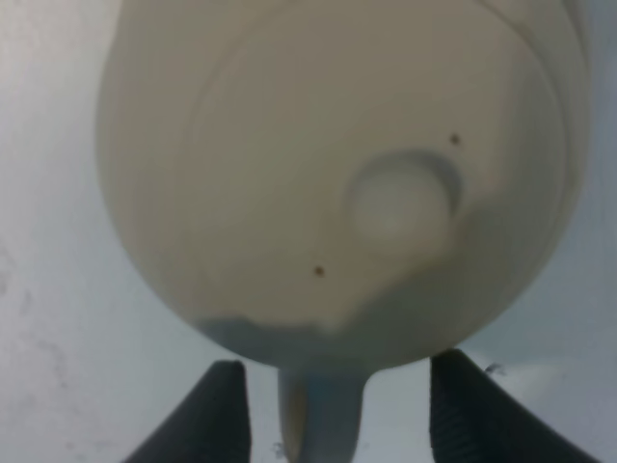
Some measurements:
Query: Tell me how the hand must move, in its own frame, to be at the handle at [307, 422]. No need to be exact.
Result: left: 0cm, then down: 0cm, then back: 1cm
